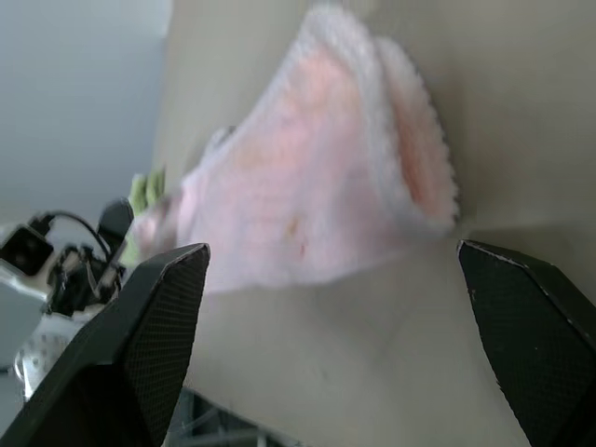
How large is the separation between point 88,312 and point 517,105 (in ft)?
1.306

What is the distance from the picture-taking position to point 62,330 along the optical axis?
0.386 metres

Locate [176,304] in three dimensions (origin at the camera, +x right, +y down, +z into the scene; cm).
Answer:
(-2.4, 1.7, 7.6)

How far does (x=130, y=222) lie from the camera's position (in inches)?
14.62

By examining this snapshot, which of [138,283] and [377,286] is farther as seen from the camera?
[377,286]

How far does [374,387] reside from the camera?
0.122 m

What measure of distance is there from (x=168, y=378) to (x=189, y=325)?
1.6cm

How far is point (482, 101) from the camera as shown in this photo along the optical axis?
9.4 centimetres

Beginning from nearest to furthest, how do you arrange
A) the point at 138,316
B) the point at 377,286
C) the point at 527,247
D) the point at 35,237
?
the point at 138,316
the point at 527,247
the point at 377,286
the point at 35,237

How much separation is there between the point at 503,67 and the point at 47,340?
0.458 metres

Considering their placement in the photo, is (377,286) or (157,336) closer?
(157,336)

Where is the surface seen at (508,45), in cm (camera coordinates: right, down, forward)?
(5.4, -4.5, 9.1)

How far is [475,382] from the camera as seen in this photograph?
3.52 inches

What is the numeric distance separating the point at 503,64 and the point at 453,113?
0.016m

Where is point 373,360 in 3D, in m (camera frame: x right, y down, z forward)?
(0.027, 0.046, 0.122)

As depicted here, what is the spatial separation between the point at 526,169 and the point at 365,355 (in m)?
0.077

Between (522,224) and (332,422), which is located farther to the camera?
(332,422)

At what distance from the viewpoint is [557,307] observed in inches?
2.50

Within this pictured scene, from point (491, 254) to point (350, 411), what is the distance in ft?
0.270

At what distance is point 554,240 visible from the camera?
8.2cm

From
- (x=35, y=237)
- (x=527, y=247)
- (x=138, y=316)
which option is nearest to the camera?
(x=138, y=316)

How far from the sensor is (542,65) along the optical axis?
0.085 meters

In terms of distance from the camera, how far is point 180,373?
7.7cm
